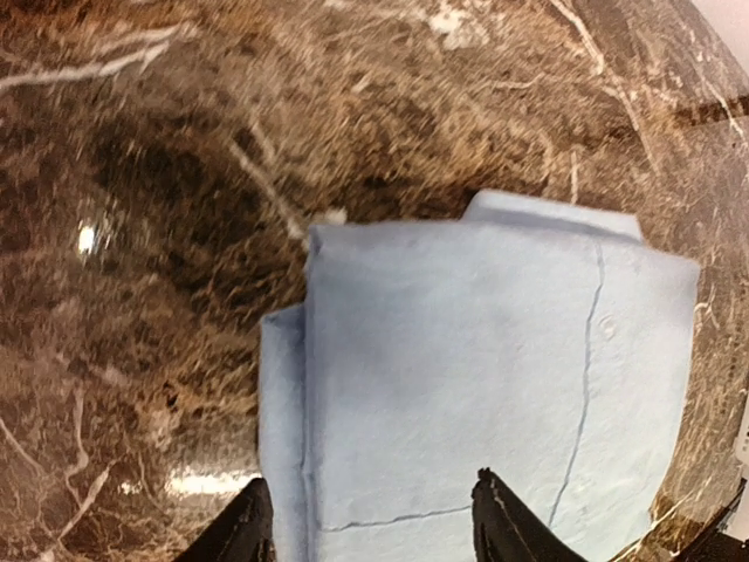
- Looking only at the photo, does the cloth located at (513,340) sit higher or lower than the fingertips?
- The cloth located at (513,340) is higher in the photo.
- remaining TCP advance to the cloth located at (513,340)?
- 2.5 inches ahead.
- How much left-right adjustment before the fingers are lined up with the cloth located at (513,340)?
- About 2.2 inches right.
